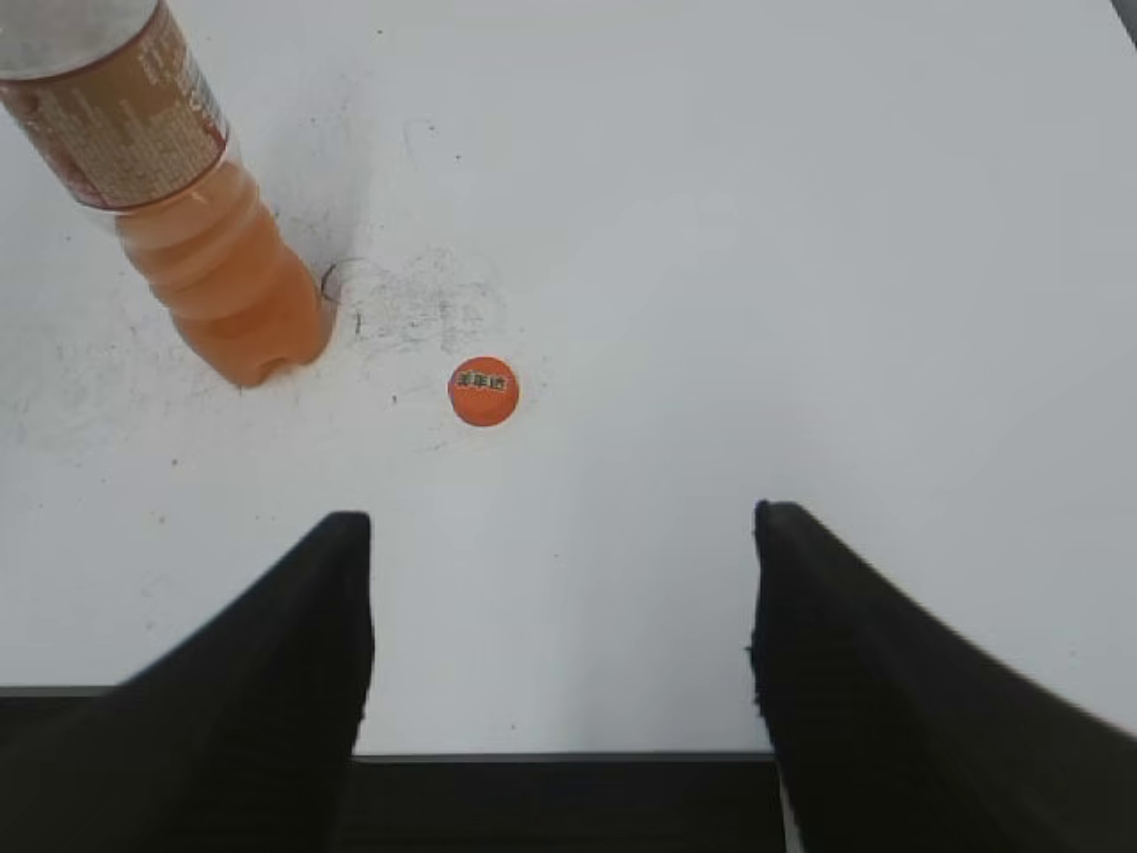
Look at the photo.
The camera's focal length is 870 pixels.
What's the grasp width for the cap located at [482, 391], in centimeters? 3.0 cm
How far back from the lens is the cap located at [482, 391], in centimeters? 36.5 cm
